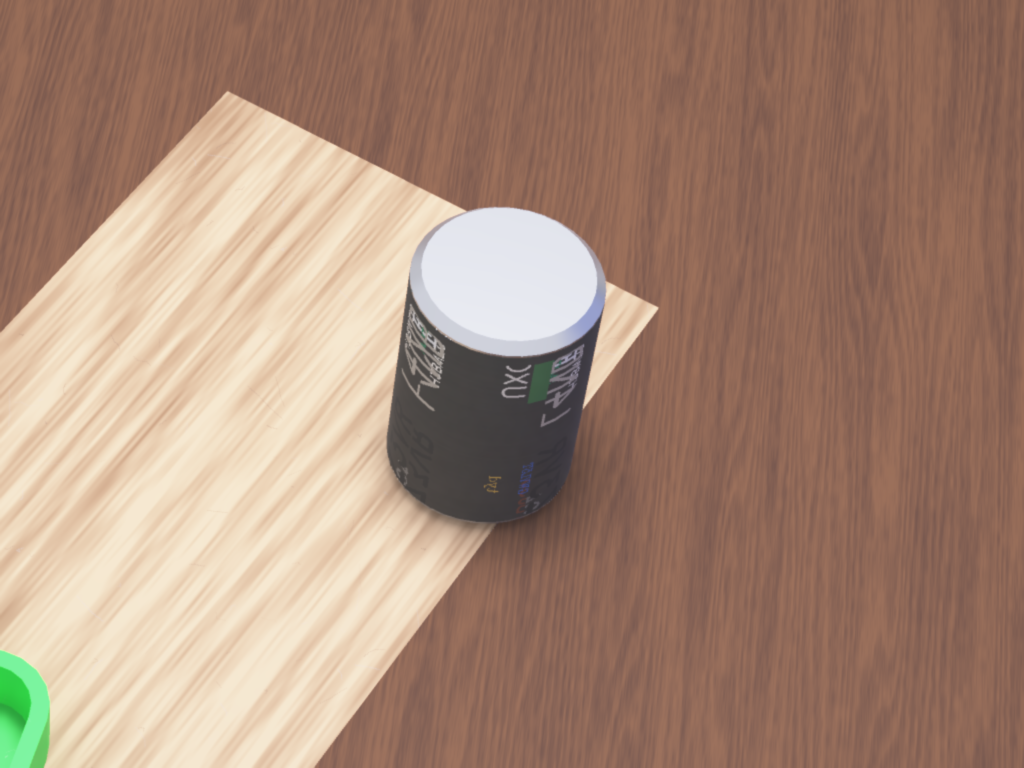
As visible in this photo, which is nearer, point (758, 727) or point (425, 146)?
point (758, 727)

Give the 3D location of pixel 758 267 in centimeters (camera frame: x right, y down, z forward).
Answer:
(10.5, -4.9, 137.8)

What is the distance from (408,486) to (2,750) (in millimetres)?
195

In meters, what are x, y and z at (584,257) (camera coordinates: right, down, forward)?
(0.027, -0.048, 1.220)

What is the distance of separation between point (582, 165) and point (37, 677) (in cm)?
36.7

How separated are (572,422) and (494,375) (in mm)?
59

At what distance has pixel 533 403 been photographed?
121.5 cm

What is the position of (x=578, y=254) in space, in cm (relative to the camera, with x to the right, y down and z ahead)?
(2.5, -4.9, 122.1)

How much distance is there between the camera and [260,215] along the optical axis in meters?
1.36

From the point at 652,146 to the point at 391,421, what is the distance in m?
0.22

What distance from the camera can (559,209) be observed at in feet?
4.55

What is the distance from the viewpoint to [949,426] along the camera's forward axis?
4.376 ft

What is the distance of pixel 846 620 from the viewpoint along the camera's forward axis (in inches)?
49.78

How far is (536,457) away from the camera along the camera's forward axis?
1244 millimetres

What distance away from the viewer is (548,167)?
55.15 inches

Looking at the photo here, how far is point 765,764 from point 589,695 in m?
0.07

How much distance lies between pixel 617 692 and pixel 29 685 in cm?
22.2

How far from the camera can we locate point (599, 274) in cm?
121.8

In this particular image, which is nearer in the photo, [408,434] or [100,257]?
[408,434]

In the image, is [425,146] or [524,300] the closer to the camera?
[524,300]

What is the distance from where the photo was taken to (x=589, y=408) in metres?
1.32
